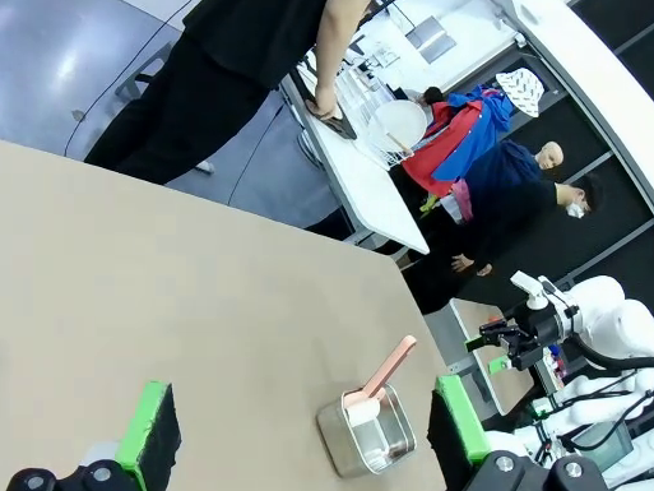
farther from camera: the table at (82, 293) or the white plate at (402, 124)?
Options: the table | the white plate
the white plate
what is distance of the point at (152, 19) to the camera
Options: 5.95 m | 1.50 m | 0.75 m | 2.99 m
2.99 m
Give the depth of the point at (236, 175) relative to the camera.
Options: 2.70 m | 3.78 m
2.70 m
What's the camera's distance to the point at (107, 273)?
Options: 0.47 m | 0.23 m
0.47 m
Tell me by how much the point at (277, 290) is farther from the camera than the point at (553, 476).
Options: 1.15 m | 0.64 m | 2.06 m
0.64 m
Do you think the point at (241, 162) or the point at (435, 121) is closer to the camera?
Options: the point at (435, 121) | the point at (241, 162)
the point at (435, 121)
